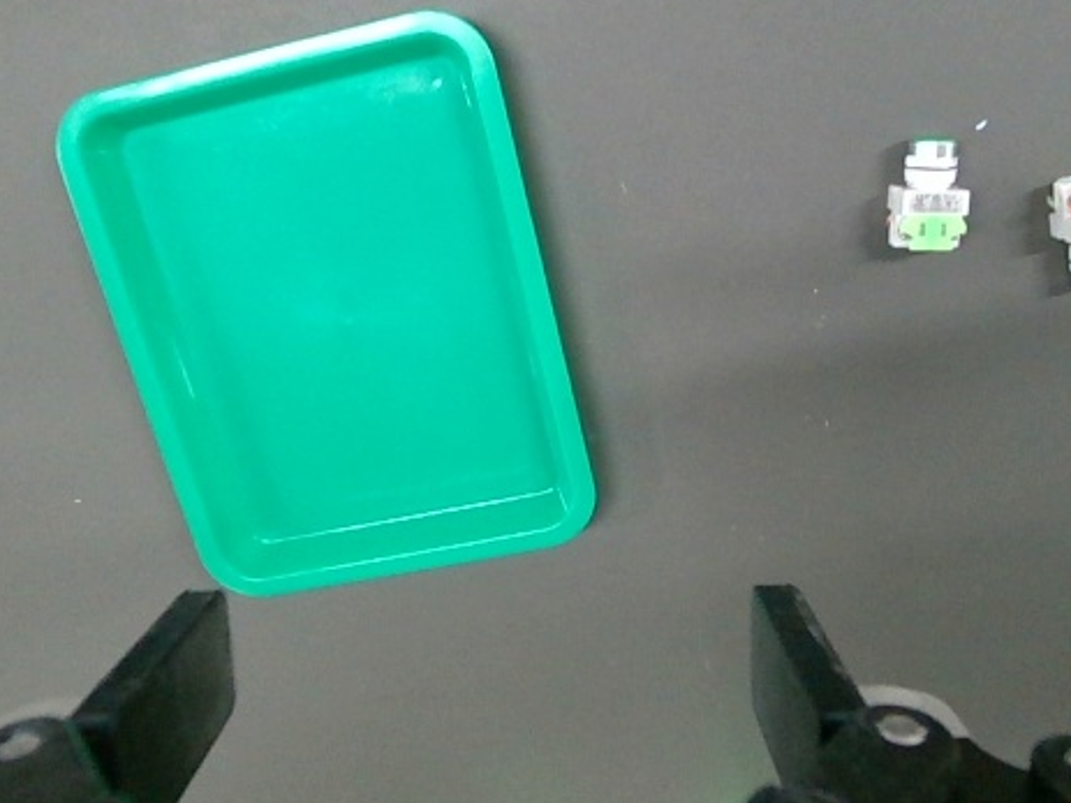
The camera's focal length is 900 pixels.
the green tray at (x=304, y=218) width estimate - 26.1 cm
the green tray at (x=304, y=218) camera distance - 54.8 cm
